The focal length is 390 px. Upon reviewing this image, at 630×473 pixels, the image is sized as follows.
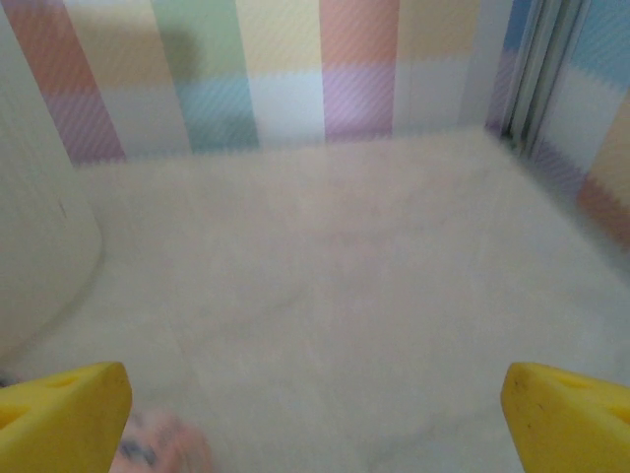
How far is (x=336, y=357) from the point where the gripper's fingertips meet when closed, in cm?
16.2

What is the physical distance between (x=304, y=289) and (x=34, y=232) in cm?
18.8

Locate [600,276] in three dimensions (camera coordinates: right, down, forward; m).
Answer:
(0.217, 0.029, 0.286)

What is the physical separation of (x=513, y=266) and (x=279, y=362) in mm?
193

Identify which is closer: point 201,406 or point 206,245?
point 201,406

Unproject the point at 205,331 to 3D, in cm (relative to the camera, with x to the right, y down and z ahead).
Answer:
(-7.4, 6.6, 27.0)

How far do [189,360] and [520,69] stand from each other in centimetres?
48.1

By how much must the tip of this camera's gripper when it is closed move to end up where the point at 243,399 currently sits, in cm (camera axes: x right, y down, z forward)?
(-4.1, 6.2, 13.8)

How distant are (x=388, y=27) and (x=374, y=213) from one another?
22.4 centimetres

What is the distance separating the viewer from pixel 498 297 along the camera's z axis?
0.910ft

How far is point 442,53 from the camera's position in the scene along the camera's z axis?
451mm

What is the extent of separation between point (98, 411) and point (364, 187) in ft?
1.118

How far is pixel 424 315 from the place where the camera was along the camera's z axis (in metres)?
0.269

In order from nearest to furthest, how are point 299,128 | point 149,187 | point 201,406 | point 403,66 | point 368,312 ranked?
point 201,406, point 368,312, point 149,187, point 403,66, point 299,128

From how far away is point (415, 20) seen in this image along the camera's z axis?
0.426 m

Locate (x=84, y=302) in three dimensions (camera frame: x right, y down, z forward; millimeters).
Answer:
(-176, 50, 299)

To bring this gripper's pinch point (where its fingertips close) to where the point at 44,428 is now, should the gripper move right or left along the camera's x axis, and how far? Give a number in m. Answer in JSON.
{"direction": "left", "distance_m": 0.047}

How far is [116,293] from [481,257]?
0.956 feet

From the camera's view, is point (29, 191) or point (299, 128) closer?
point (29, 191)

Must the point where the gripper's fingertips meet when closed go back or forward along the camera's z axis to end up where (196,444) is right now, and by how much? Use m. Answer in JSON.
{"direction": "forward", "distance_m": 0.079}

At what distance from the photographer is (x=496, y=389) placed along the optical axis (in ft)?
0.740

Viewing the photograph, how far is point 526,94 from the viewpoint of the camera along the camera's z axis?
1.524 feet

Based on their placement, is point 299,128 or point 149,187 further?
point 299,128

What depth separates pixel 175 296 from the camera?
0.298 metres

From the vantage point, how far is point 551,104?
45.6 centimetres

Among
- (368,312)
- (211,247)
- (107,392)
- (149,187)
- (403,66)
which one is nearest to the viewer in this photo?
(107,392)

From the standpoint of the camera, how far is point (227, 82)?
0.454m
